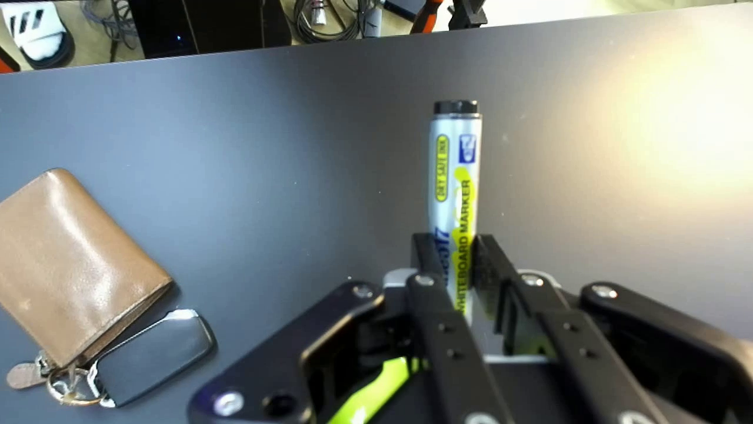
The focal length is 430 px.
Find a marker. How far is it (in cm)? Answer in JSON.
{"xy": [456, 122], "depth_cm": 15.6}
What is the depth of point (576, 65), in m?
0.441
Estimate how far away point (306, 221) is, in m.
0.336
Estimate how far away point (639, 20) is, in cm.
47.8
